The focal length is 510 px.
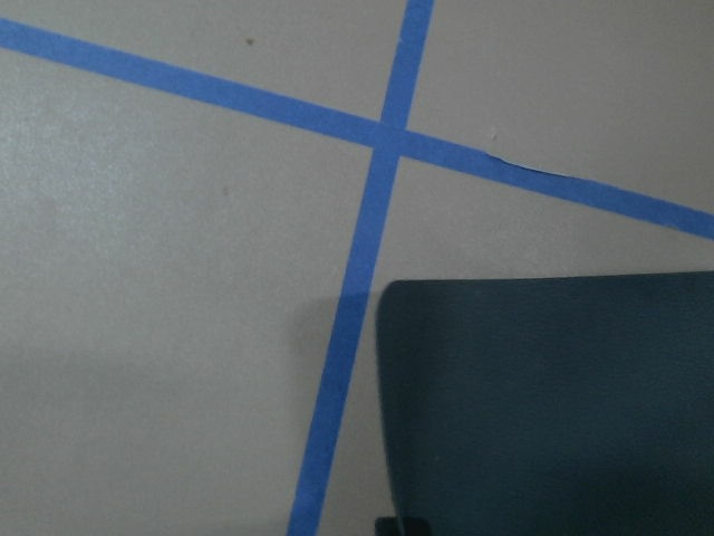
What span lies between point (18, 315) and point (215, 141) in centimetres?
8.7

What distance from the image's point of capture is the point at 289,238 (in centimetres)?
18.2

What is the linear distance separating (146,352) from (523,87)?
16.8 centimetres

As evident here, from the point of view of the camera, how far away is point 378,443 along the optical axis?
180mm

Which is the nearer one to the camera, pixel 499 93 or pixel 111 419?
pixel 111 419

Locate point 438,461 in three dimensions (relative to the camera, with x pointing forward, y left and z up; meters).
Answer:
(0.175, -0.028, -0.067)

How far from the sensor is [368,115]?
0.621 ft

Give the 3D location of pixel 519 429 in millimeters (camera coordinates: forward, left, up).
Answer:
(179, -57, -57)

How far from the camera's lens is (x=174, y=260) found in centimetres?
17.7

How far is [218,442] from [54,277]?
0.078m

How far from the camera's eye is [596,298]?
191 millimetres

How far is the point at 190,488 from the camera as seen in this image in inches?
6.72

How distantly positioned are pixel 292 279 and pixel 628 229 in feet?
0.425

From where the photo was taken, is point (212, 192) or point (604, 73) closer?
point (212, 192)

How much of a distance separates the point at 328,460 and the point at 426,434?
0.114 ft

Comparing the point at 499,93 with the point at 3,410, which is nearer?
the point at 3,410

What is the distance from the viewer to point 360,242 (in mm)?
185

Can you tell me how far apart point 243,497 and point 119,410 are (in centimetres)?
5.0

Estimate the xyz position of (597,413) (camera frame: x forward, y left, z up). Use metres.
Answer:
(0.183, -0.086, -0.053)

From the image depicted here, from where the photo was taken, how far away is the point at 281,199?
0.598 ft

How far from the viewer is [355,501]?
0.580 feet
